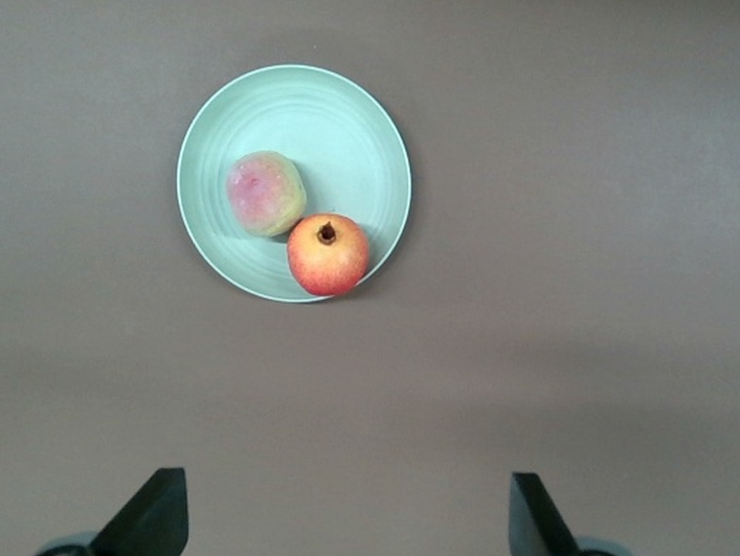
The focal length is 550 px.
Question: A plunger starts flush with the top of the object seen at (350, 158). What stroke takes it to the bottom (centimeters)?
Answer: 1.9 cm.

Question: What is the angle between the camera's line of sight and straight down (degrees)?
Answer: 8°.

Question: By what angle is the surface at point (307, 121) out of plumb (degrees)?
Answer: 88°.

